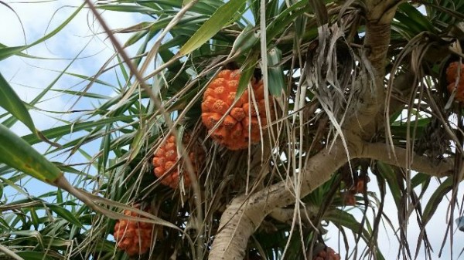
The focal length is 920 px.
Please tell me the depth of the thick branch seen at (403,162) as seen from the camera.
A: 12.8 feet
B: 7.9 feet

B

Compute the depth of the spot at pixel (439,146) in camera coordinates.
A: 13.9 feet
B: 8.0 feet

B

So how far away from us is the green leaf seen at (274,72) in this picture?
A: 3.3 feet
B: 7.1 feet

B

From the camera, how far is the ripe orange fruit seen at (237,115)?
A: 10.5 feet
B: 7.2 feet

B

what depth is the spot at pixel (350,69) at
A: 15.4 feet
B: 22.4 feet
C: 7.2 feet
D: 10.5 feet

C

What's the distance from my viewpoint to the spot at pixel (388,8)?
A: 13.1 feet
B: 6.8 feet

B

